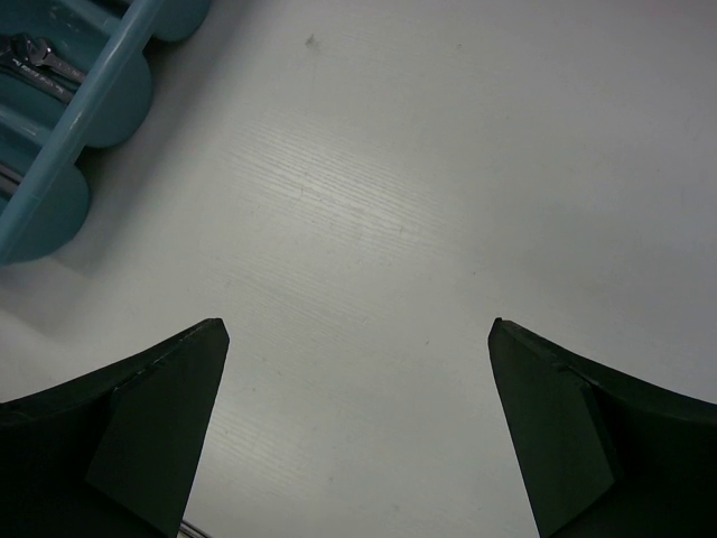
Q1. What's the distance from my viewpoint to the surface at 467,118? Give it in cm. Just the number.
A1. 38.6

Q2. Which lies at the greater depth: the surface at 264,435 or the surface at 676,462?
A2. surface at 264,435

Q3. Check whether the distance from the camera to the surface at 697,371 is below 60 centimetres.
A3. Yes.

Q4. Need depth of the surface at 438,501 from the camera. Give it in cm. Just the number.
A4. 33.5

Q5. Report the depth value at the surface at 532,174. Give it in cm. Just the number.
A5. 36.9

Q6. Checking: how far is the surface at 438,501 from the surface at 676,462? Give it in cm. Just the number.
A6. 31.4

Q7. Less than 20 centimetres between the lens and the surface at 108,376?
A7. Yes.

